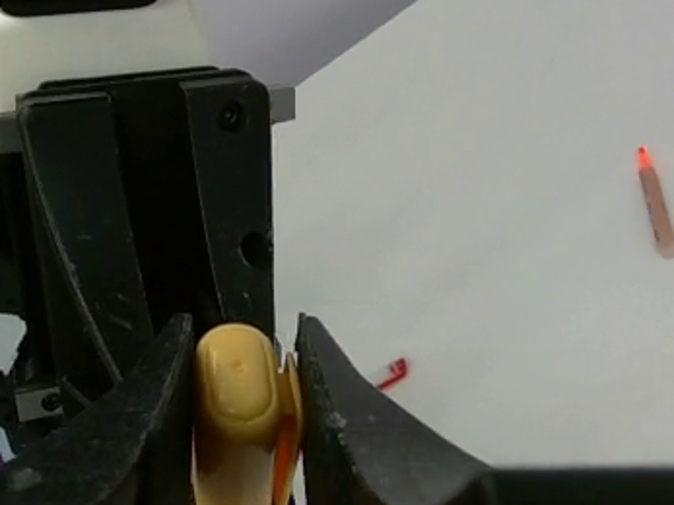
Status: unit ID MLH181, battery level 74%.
**Compared with the point at (169, 412), is the red pen seen at (655, 202) farther from the camera?**
yes

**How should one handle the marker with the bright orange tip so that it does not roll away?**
Grip it gently around its barrel.

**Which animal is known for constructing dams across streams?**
The beaver.

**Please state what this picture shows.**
The picture shows a black robotic gripper holding a yellow-topped object above a pale surface on which writing implements are lying.

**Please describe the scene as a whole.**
A black mechanical gripper occupies the left and lower parts of the view, with a yellow-topped object between its fingers. Beyond it is a plain, pale surface. An orange-tipped marker lies towards the right, and an item with a red end is partly hidden behind one of the fingers.

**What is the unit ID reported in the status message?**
MLH181

